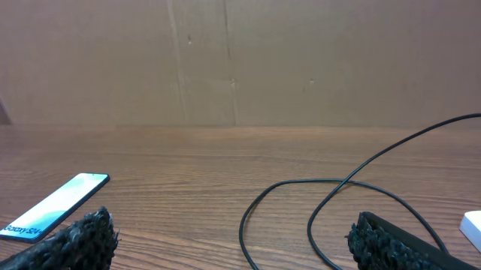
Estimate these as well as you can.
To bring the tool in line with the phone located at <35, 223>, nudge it left.
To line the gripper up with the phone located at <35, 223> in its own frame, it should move 0.308 m to the left and 0.204 m down.
